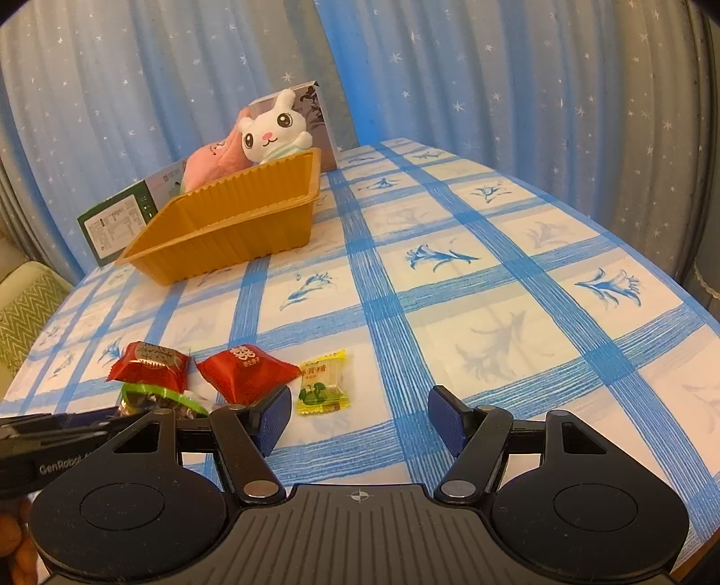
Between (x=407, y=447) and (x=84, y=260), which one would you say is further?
(x=84, y=260)

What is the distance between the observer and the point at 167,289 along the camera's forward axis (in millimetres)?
385

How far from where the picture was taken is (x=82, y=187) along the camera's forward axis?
0.887 metres

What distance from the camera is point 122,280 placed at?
46.1 centimetres

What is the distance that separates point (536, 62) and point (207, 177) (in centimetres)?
83.5

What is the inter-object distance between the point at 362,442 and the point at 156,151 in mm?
1027

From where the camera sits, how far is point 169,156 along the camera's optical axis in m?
0.817

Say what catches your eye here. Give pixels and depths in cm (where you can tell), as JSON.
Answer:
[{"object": "yellow candy", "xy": [324, 383], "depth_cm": 19.4}, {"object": "tray", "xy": [234, 224], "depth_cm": 32.2}, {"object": "cushioned seat", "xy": [27, 310]}]

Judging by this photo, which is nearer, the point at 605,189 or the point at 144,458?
the point at 144,458

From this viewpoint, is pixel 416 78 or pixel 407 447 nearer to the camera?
pixel 407 447

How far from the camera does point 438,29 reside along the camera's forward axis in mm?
573

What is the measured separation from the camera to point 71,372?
0.293m

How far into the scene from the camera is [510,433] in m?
0.079

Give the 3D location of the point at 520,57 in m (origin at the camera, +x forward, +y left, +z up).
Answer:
(0.580, -0.397, 0.622)

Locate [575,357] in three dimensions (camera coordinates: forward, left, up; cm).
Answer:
(17.1, -13.0, -2.8)

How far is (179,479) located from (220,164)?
0.671 m

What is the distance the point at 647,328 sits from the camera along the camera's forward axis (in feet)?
0.542

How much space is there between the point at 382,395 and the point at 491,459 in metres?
0.127
